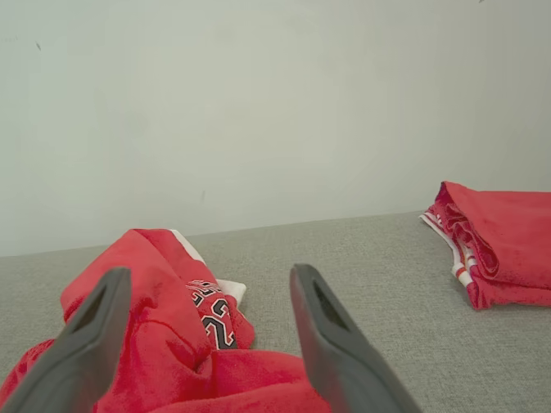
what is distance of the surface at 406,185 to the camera 0.613 metres
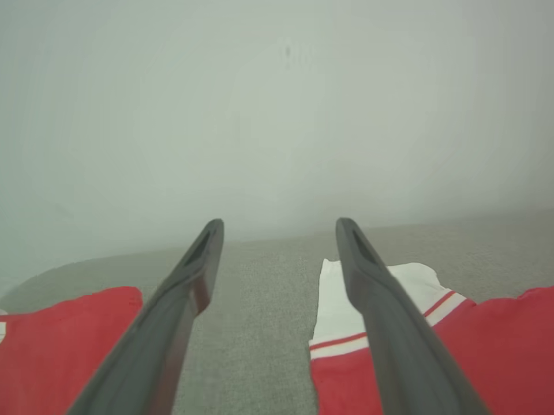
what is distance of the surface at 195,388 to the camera 0.209 metres
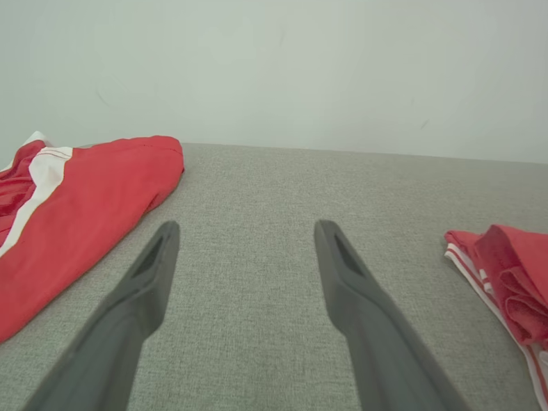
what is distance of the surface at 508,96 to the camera 0.610 metres
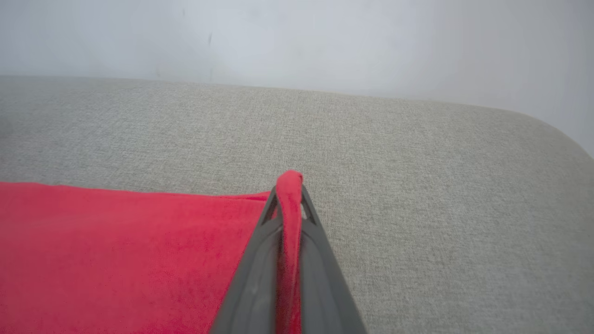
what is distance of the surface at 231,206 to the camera 0.142 metres
